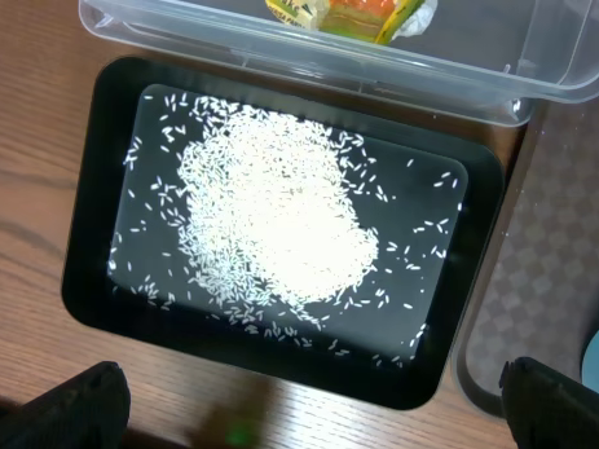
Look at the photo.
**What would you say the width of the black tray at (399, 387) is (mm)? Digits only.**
199

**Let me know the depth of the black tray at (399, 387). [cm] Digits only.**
31.6

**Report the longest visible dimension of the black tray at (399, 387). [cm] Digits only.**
28.5

